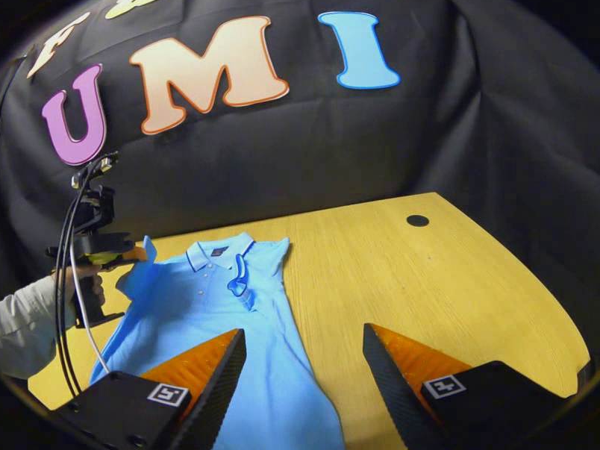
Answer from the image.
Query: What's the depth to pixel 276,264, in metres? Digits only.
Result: 0.446
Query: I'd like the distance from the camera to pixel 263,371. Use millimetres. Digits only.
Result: 264
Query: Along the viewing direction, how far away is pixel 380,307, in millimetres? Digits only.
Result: 338
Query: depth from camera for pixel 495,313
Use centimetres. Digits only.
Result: 26.3
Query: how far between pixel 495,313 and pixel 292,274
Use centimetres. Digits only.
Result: 38.2
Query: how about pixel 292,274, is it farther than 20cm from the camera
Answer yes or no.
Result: yes
